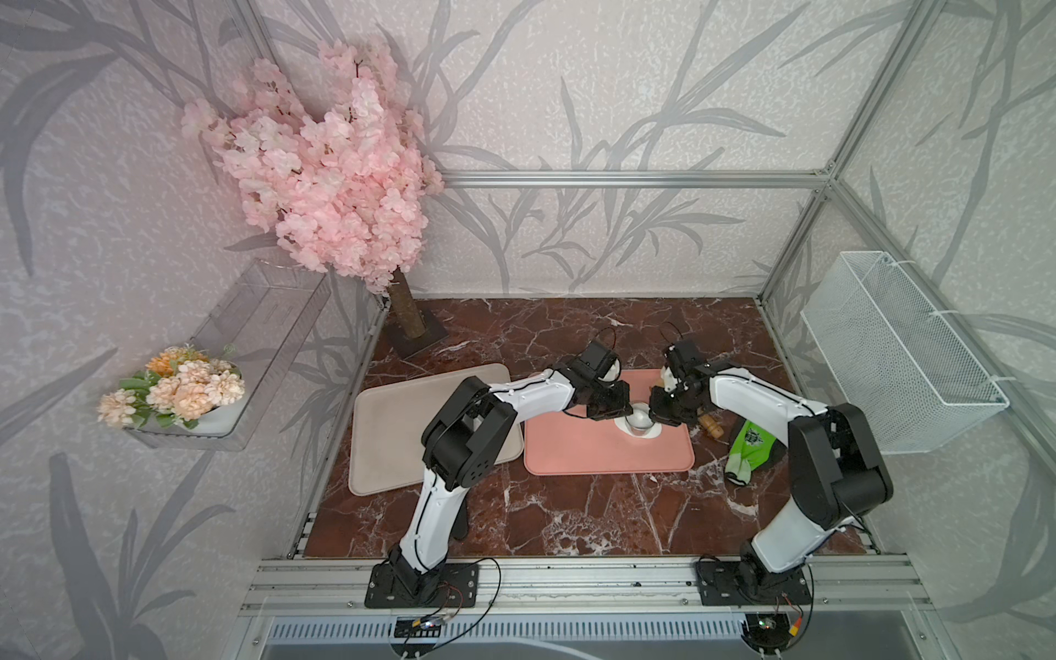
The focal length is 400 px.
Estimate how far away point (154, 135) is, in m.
0.573
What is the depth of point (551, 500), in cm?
85.2
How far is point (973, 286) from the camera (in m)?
0.660
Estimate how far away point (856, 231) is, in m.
0.864
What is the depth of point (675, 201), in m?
1.039
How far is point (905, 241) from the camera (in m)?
0.787
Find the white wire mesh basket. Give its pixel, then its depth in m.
(920, 390), 0.609 m
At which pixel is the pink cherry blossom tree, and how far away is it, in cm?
(346, 186), 70.0 cm
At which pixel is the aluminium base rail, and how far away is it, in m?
(279, 586), 0.766 m
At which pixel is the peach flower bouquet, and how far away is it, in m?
(182, 385), 0.503 m
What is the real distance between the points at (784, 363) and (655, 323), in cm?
36.1
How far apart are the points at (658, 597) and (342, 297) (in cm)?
101.3
